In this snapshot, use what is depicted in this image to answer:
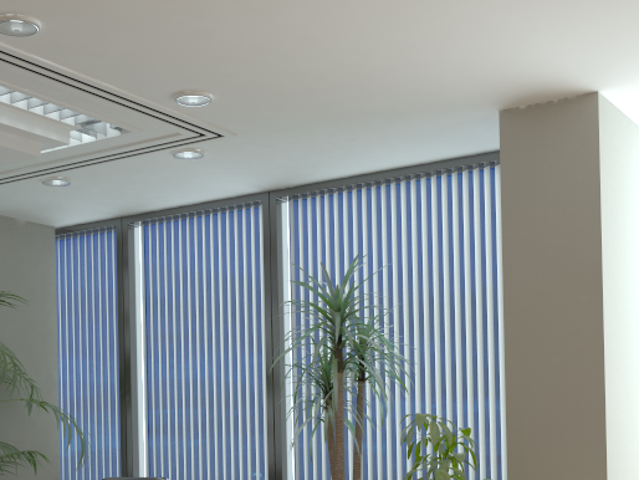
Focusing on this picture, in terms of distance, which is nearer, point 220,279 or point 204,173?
point 204,173

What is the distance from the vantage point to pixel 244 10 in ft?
17.3

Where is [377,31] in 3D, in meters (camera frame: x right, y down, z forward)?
(0.28, -0.98, 5.58)

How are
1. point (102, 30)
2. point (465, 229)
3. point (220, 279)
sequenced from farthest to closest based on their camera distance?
point (220, 279), point (465, 229), point (102, 30)

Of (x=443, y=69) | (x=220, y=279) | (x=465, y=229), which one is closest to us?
(x=443, y=69)

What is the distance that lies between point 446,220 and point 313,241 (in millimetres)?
1154

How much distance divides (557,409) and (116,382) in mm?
4393

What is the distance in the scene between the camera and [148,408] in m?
9.27

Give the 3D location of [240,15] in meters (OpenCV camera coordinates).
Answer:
(-0.37, -1.02, 5.33)

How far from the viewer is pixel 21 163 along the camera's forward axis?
773 cm

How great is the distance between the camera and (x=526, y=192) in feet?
22.0

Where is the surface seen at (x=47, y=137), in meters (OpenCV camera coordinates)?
(-1.64, -0.61, 6.78)

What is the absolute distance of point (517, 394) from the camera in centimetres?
653

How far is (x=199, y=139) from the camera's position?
7244 mm

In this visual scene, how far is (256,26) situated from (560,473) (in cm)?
302

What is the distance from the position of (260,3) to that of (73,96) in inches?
64.4

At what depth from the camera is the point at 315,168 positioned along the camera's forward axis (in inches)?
319

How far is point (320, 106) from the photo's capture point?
21.9 feet

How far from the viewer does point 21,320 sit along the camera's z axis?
30.6ft

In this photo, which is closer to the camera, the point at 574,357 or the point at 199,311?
the point at 574,357

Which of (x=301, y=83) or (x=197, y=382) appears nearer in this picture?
(x=301, y=83)

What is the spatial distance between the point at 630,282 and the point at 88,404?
4.92 meters

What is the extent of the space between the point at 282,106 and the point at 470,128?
131 cm
